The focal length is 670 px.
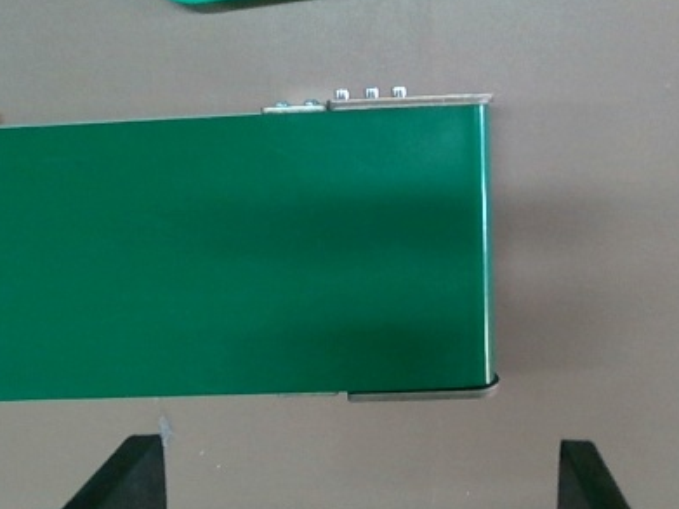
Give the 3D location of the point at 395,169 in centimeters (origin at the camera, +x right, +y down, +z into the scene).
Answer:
(2.8, -4.3, 33.4)

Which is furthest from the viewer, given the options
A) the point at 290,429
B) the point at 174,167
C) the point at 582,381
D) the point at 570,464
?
the point at 290,429

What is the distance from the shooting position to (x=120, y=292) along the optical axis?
1.203 ft

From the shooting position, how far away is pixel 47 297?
0.372m

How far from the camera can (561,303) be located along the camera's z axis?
1.351 ft

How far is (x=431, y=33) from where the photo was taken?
38.1 cm

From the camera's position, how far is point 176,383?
37.5 centimetres

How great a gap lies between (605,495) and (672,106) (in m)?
0.320

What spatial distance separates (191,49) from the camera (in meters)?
0.401

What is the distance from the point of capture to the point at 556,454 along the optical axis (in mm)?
439

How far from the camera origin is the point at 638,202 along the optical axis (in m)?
0.389

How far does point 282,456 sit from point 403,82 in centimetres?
25.8

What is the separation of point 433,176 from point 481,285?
63 millimetres

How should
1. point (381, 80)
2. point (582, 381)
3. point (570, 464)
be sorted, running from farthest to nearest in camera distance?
1. point (582, 381)
2. point (381, 80)
3. point (570, 464)

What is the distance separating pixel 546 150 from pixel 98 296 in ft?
0.863

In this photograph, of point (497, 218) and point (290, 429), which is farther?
point (290, 429)

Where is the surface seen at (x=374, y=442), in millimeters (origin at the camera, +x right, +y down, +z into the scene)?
(24, 124, 452)

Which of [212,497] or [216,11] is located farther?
[212,497]

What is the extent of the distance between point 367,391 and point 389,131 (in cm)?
14.0

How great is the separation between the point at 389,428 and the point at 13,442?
256 mm

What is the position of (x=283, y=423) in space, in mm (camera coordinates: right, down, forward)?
(-35, 111, 457)

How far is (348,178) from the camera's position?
0.338 meters
